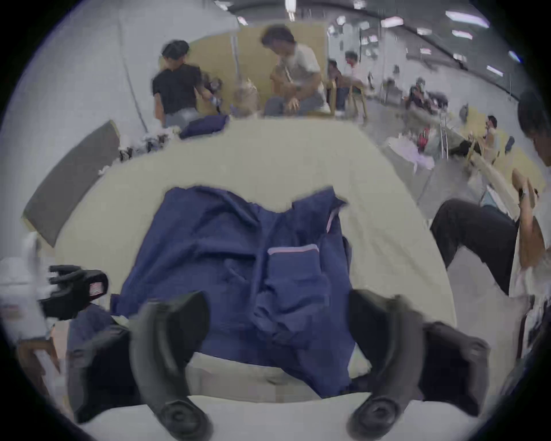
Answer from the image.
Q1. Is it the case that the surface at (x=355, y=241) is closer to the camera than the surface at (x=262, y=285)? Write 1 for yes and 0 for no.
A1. 0

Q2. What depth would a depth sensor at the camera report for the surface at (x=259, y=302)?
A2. ~19.9 centimetres

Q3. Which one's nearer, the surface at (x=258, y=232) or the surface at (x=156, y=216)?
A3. the surface at (x=258, y=232)

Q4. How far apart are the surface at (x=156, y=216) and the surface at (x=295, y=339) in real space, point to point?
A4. ~47.5 centimetres

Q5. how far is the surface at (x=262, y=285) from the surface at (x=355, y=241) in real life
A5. ~22.1 centimetres

